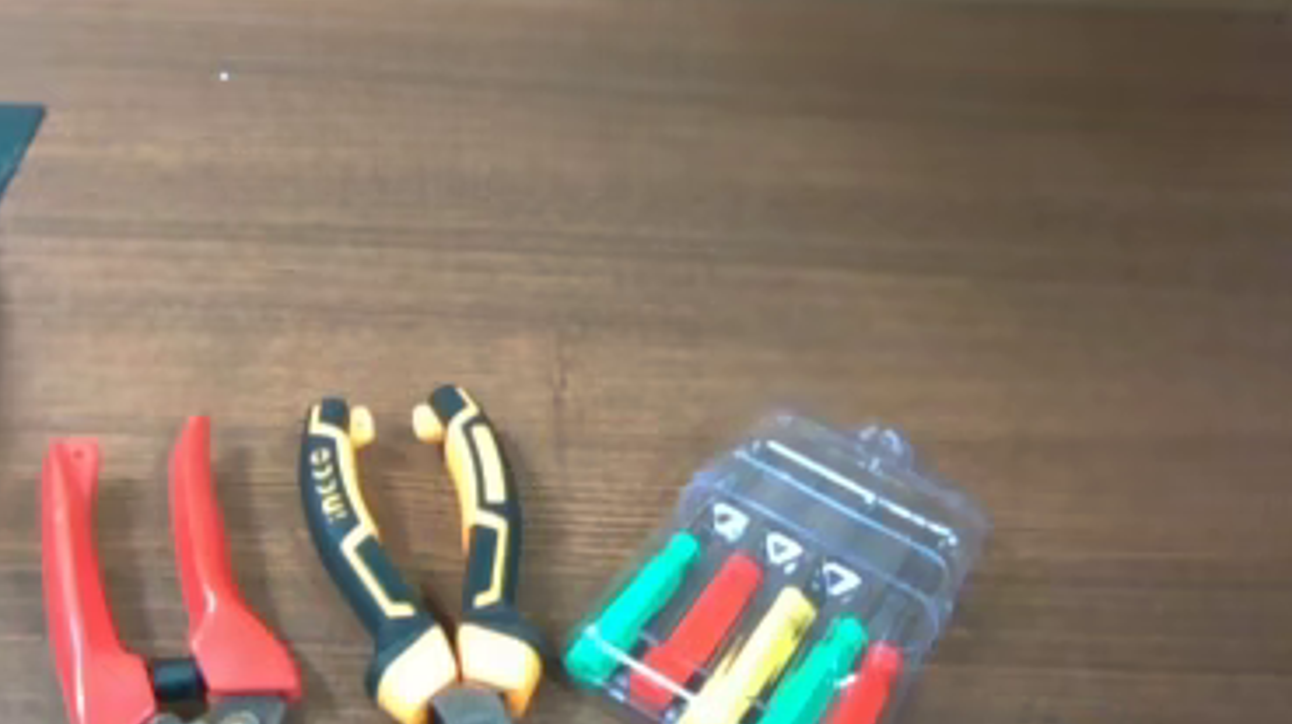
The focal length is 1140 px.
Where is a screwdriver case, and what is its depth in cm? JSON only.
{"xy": [765, 624], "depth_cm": 28.1}
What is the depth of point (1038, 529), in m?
0.327
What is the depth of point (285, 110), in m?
0.486
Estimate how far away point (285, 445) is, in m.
0.335
